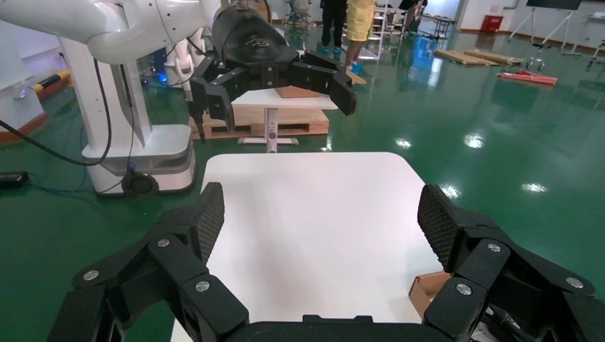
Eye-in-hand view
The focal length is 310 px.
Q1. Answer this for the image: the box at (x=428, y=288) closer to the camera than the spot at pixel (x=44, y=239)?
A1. yes

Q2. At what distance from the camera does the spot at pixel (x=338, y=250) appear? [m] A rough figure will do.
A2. ~0.61 m

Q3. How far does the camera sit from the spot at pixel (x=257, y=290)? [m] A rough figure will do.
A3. ~0.53 m

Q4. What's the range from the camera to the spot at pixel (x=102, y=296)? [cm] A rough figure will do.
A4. ~8 cm

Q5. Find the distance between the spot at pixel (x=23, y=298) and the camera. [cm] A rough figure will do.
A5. ~129 cm

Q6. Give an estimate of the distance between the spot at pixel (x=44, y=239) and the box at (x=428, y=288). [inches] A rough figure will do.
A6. ~73 in

